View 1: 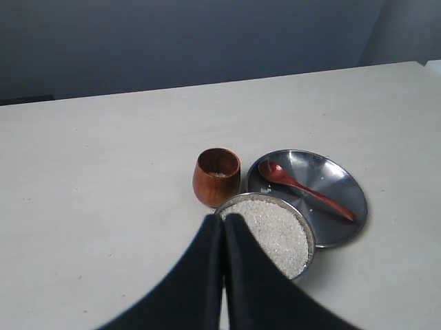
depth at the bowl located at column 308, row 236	45.4 cm
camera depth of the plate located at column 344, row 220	54.8 cm
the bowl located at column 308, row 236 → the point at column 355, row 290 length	10.2 cm
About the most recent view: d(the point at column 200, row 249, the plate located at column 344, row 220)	51.0 cm
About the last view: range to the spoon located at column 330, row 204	56.1 cm
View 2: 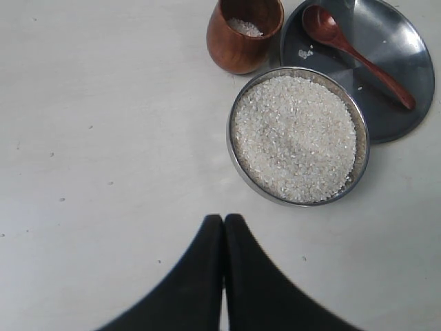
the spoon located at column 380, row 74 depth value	41.6 cm
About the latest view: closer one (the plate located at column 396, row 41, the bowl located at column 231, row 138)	the bowl
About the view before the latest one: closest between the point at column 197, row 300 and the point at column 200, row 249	the point at column 197, row 300
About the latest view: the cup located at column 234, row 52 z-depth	34.0 cm
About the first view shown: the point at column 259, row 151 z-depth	66.0 cm
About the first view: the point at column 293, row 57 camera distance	120.1 cm
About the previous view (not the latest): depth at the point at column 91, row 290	43.1 cm
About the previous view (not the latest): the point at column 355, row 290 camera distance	46.6 cm
